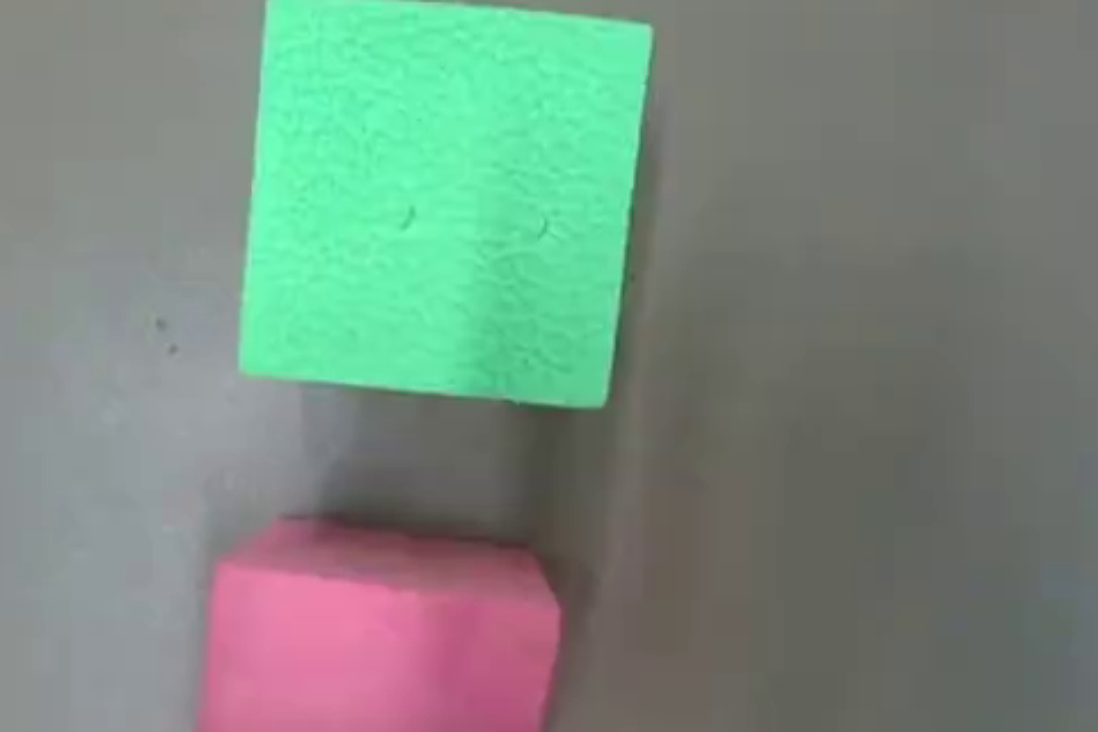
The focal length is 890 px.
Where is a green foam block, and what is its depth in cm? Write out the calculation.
Position in the image: (447, 147)
Endpoints: (423, 389), (461, 4)
Span in the image = √((461 - 423)² + (389 - 4)²) = 387 px
Actual span ≈ 5.9 cm
Depth = focal length · actual span / span in the image = 890 · 5.9 / 387 = 13.6 cm
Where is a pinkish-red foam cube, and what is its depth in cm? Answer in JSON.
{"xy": [380, 662], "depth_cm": 14.9}
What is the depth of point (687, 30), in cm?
19.2
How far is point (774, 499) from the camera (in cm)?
20.3
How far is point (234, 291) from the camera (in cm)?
20.0
